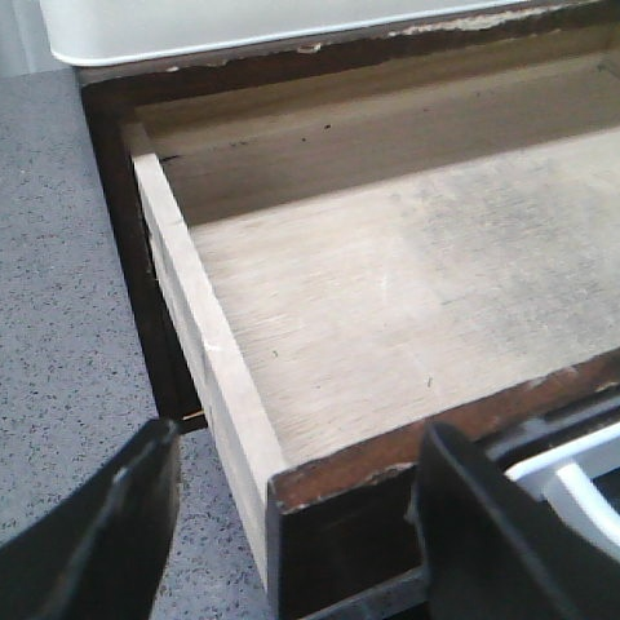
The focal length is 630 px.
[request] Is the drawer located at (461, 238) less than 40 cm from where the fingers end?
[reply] yep
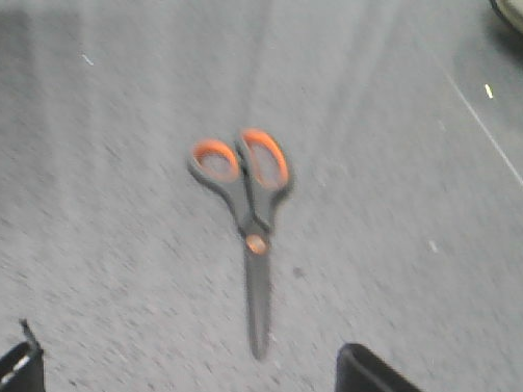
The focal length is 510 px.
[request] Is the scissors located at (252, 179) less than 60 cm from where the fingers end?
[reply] yep
